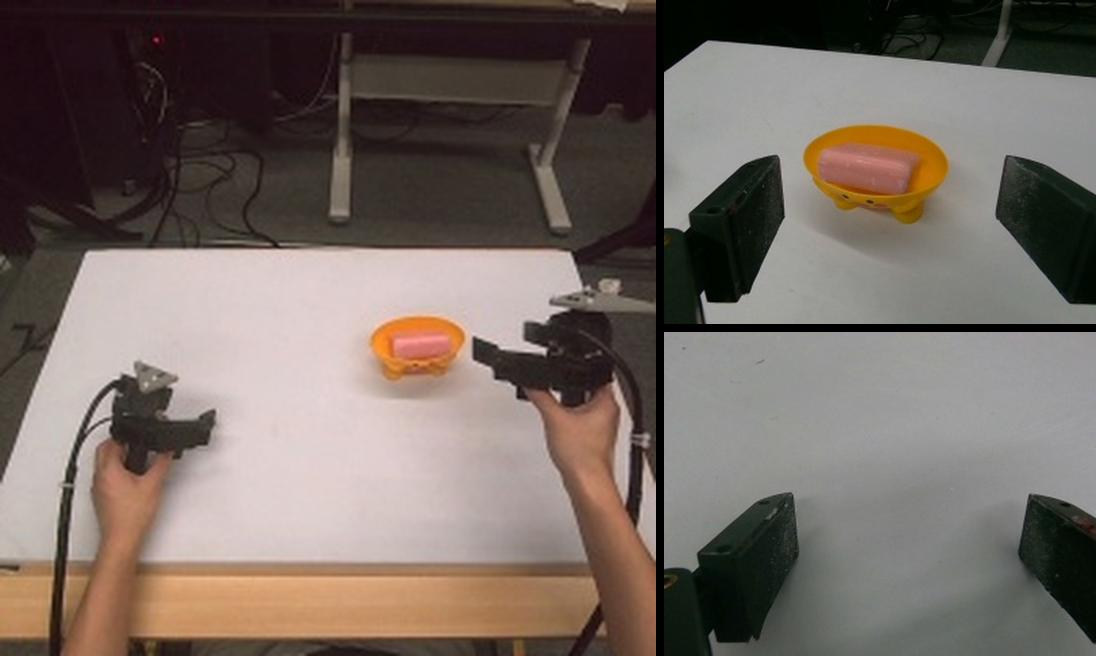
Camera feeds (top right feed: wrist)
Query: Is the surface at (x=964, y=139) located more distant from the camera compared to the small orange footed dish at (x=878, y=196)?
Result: yes
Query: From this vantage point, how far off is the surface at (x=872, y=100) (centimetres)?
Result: 38.5 cm
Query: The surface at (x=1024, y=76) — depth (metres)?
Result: 0.370 m
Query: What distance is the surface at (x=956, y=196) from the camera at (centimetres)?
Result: 27.6 cm
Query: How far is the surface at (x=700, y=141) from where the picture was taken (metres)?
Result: 0.390 m
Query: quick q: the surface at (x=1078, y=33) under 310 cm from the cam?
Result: yes
